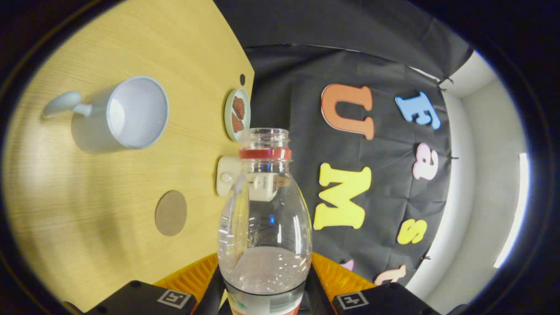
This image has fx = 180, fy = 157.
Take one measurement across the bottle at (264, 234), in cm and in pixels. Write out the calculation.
Actual size: about 5.5 cm
Edges: (218, 234), (311, 234)
Size in the image = 311 - 218 = 93 px
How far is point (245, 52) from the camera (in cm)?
72.2
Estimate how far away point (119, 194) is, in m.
0.200
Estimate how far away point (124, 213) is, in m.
0.210
